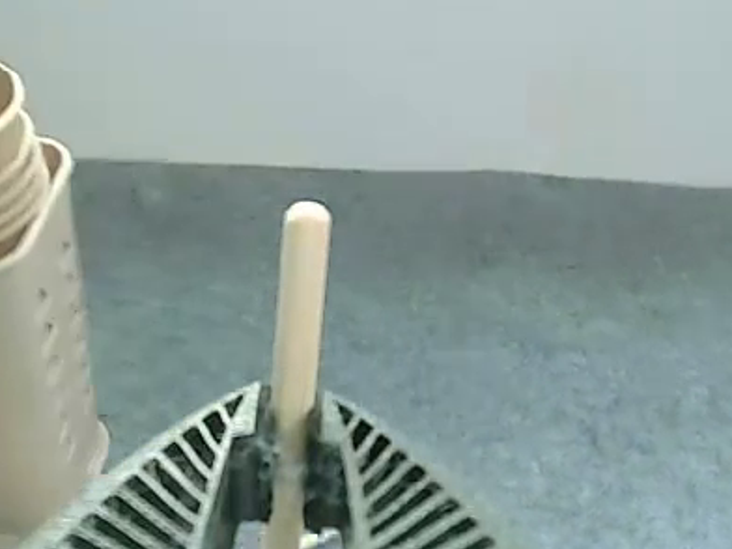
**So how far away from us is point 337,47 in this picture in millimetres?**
525 mm

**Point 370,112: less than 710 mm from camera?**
Yes

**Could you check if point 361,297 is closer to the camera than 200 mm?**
No

